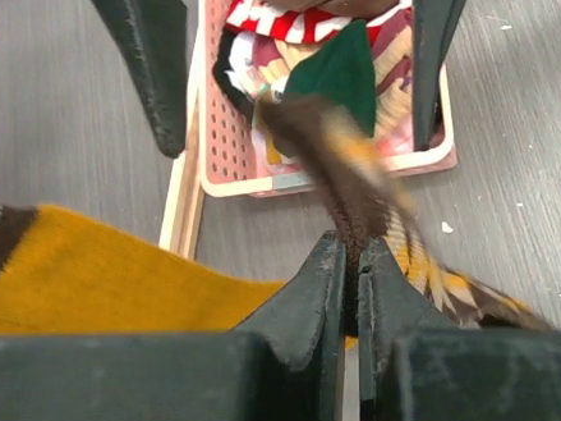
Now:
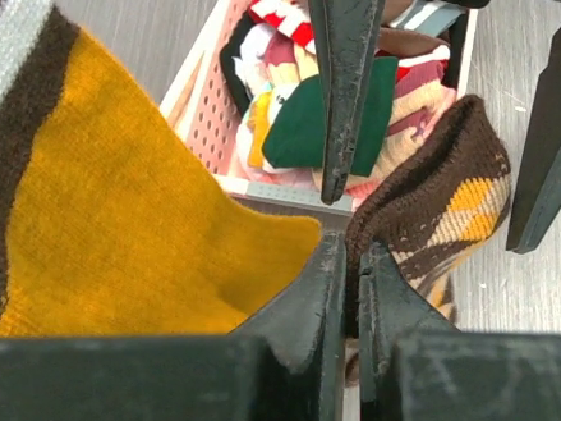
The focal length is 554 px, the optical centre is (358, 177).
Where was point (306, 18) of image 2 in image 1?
[275, 13]
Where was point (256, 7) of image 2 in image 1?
[231, 18]
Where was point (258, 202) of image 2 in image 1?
[285, 196]
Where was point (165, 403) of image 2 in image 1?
on the gripper
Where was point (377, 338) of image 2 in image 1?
on the gripper
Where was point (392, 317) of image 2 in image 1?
on the gripper
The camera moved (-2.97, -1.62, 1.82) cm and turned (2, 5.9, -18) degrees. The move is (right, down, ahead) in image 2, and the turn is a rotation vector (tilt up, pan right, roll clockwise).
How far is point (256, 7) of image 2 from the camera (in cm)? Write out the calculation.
Same point in image 1: (231, 18)
Lens distortion: small
Corrected for the turn = (231, 18) rotated by (-2, -5.9, 18) degrees = (226, -6)
Shift in x = 226 - 256 = -30 px
Pixels from centre = 226 - 358 = -132 px
Depth = (focal length · move right - pixels from centre · move ahead) / shift = (554 · (-2.97) - (-132) · 1.82) / (-30) = (-1645.38 - (-240.24)) / (-30) = -1405.14 / (-30) = 46.8 cm
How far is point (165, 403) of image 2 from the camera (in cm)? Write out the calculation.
Same point in image 1: it moves with the camera, so can't triangulate
Depth by eye ≈ 3.2 cm
